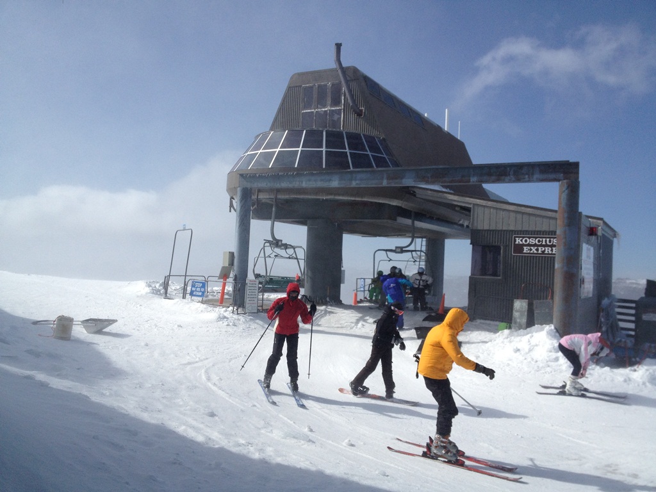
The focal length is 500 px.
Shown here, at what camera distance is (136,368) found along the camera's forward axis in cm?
816

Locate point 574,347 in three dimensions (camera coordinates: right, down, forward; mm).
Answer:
(4337, 1788, 8812)

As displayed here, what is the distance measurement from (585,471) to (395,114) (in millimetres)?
21504

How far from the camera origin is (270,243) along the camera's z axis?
58.5 ft

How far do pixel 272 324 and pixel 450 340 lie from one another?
961 centimetres

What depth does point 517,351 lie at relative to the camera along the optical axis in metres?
10.9

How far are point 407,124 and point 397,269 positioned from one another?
10715 mm

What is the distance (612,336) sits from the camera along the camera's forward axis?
52.1 feet

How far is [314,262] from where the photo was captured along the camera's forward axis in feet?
71.7

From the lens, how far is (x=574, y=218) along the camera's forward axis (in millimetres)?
12484

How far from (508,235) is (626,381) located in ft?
22.3

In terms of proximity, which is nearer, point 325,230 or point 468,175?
point 468,175

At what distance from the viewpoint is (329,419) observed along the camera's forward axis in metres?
6.62

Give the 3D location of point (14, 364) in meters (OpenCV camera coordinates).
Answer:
(-4.31, 1.63, 6.88)

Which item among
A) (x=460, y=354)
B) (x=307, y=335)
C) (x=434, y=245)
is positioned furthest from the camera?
(x=434, y=245)

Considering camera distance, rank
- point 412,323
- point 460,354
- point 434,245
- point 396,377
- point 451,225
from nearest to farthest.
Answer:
point 460,354
point 396,377
point 412,323
point 451,225
point 434,245

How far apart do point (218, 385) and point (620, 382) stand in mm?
7247

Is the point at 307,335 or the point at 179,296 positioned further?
the point at 179,296

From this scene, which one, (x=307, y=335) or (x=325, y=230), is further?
(x=325, y=230)

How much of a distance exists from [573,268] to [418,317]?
219 inches

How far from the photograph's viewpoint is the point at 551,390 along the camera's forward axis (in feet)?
29.4

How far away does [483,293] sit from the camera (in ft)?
51.8

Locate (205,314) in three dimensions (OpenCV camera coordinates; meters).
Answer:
(-3.39, 1.90, 13.91)
